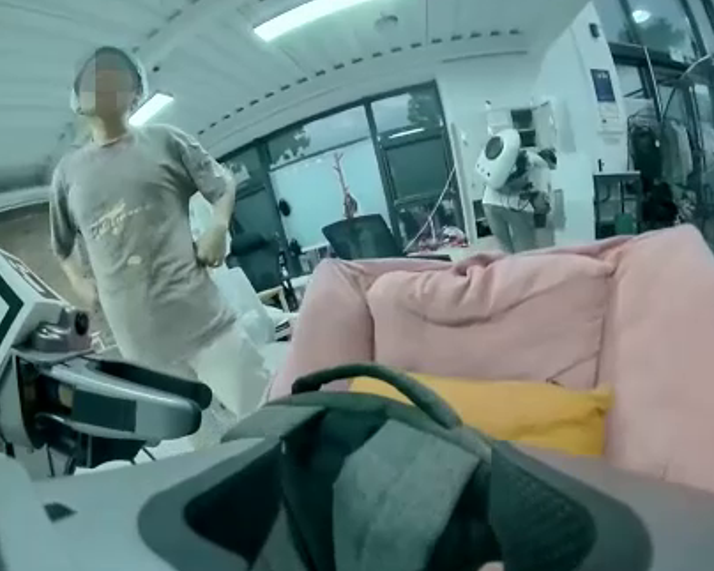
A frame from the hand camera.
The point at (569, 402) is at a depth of 22 cm.
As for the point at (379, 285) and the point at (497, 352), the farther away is the point at (379, 285).
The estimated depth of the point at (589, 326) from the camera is 26 cm.
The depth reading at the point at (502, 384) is 29 cm.
